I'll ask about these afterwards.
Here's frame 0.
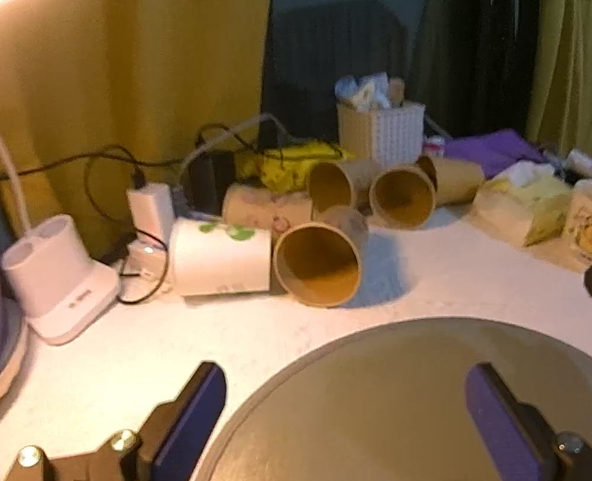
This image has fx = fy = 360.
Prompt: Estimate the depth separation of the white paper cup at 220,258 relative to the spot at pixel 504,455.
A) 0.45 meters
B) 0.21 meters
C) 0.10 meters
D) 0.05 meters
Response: B

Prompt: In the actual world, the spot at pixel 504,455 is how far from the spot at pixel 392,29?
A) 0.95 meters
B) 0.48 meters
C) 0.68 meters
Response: A

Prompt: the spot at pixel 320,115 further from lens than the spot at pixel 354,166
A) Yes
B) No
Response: A

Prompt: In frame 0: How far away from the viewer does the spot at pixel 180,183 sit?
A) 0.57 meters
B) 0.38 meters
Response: B

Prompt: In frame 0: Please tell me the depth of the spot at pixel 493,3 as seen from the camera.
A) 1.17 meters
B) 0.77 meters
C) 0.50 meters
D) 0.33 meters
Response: B

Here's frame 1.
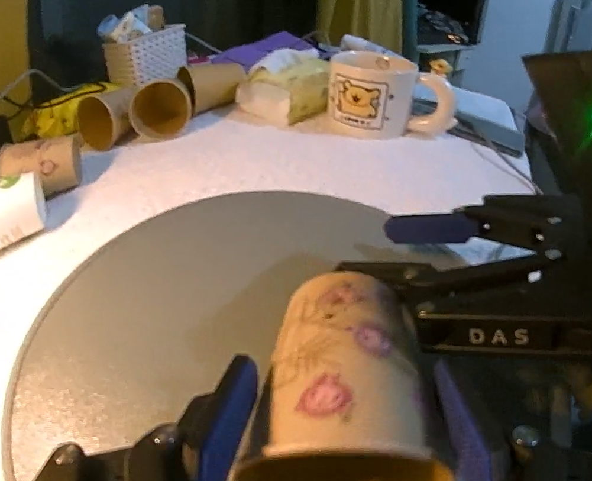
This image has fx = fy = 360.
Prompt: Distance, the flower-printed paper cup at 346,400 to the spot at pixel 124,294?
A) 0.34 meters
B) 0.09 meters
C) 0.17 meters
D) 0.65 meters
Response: C

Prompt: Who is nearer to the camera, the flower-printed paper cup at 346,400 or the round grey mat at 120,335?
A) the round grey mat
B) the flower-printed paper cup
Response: B

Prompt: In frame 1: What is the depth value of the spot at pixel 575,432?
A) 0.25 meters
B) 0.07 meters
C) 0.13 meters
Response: C

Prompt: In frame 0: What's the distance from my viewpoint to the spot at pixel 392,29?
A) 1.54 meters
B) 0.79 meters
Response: B

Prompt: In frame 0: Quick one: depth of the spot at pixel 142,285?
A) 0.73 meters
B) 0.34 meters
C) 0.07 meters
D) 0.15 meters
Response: B

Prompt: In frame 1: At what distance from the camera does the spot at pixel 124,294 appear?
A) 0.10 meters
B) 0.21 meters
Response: B

